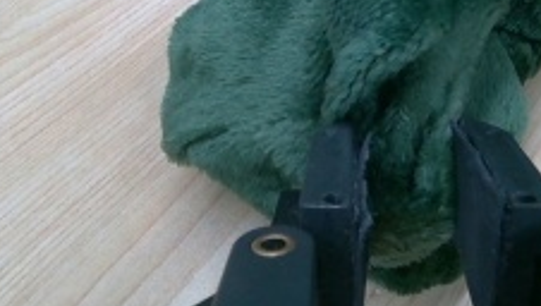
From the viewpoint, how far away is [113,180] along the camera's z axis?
0.175 meters

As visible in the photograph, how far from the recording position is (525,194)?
0.070 metres

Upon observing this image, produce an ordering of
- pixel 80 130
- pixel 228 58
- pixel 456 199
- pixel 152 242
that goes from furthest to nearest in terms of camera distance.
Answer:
1. pixel 80 130
2. pixel 152 242
3. pixel 228 58
4. pixel 456 199

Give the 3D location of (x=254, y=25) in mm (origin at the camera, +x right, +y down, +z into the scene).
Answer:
(-3, -30, 122)

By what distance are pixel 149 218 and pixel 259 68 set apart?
7.7 centimetres

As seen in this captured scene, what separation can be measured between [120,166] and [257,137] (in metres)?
0.089

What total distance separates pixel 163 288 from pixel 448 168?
9.7 centimetres

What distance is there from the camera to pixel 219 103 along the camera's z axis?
0.110 meters

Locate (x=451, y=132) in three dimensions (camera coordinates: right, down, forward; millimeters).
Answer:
(33, -4, 92)

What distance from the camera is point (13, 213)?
0.176m

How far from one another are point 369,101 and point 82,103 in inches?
4.99

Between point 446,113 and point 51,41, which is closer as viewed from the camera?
point 446,113

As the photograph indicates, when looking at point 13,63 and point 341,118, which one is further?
point 13,63

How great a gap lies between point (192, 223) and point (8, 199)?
0.061 metres

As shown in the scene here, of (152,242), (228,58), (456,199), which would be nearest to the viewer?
(456,199)

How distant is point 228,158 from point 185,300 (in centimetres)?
6.4

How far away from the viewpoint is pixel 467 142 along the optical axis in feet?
0.281

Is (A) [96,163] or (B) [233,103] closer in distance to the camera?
(B) [233,103]

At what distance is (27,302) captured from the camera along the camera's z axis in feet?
0.534

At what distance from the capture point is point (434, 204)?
0.300 feet

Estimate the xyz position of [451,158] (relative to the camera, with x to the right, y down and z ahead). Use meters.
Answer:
(0.033, 0.001, 0.092)

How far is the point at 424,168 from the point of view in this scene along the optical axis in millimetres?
92

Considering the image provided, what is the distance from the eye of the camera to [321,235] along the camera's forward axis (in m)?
0.075
